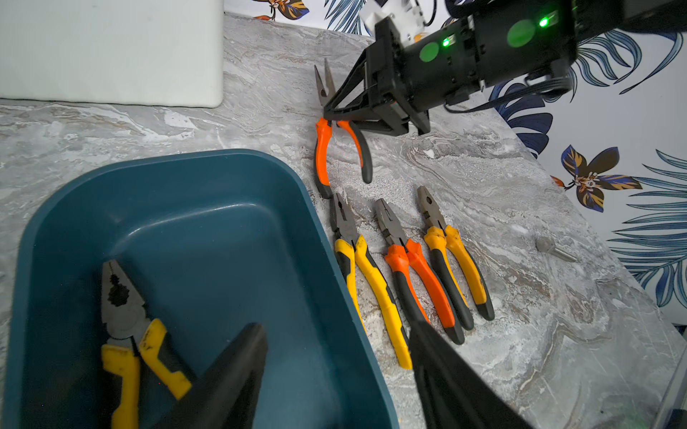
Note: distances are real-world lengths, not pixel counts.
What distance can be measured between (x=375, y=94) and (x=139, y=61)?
0.705 ft

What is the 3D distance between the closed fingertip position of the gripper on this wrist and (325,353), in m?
0.124

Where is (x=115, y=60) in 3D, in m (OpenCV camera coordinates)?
(-0.196, -0.115, 0.210)

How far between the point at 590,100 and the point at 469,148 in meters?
0.279

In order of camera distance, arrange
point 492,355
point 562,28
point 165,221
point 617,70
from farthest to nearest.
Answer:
point 617,70 > point 492,355 > point 165,221 > point 562,28

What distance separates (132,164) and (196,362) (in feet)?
0.457

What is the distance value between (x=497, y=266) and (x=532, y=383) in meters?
0.121

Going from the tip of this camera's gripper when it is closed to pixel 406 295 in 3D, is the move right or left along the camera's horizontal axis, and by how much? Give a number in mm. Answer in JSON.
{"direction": "right", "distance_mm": 68}

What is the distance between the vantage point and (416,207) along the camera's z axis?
32.7 cm

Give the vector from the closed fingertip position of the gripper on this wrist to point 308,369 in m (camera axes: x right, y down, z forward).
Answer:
(-0.024, 0.076, 0.098)

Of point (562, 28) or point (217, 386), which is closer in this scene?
point (217, 386)

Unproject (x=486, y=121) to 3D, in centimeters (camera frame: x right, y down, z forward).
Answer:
(32.3, -16.4, 52.2)

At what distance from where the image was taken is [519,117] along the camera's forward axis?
0.581m

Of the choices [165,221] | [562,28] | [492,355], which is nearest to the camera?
[562,28]

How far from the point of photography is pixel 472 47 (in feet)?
0.612

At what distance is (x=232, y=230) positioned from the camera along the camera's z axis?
225 millimetres

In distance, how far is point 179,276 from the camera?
0.638 ft

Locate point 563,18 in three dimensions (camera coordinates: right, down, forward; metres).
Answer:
(0.151, -0.115, 0.161)

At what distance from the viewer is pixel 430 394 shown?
0.080 meters

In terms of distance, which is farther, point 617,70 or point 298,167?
point 617,70

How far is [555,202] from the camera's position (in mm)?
452

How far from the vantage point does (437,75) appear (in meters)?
0.200

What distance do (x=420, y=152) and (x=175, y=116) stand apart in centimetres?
33.7

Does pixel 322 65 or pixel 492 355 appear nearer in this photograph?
pixel 492 355

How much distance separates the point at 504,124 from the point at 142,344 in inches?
26.79

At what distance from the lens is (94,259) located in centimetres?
16.7

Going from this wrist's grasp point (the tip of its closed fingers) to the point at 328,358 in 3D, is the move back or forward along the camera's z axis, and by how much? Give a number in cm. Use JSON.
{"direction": "forward", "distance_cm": 10.2}
